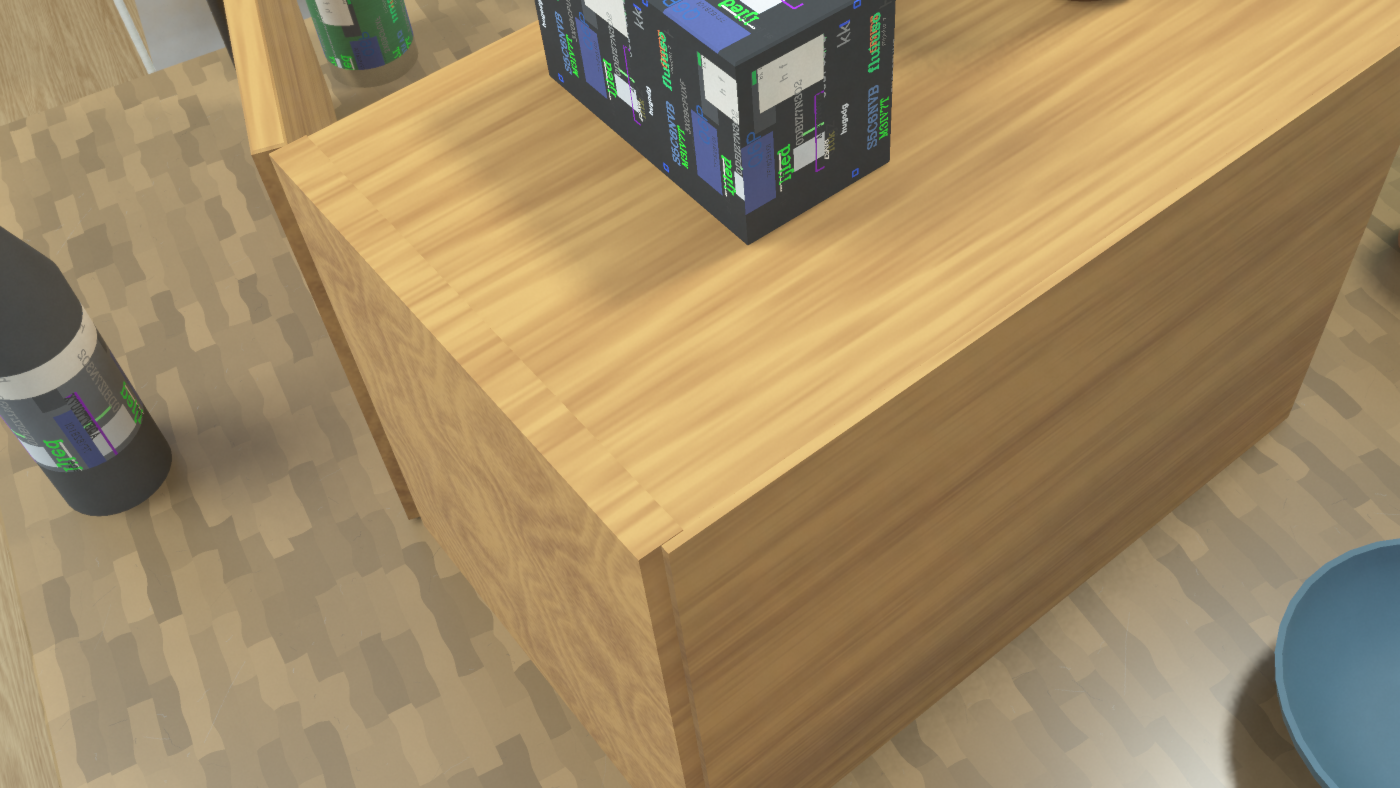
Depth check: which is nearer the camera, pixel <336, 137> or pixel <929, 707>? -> pixel <336, 137>
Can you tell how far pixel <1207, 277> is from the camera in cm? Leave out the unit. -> 51.9
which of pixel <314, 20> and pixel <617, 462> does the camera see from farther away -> pixel <314, 20>
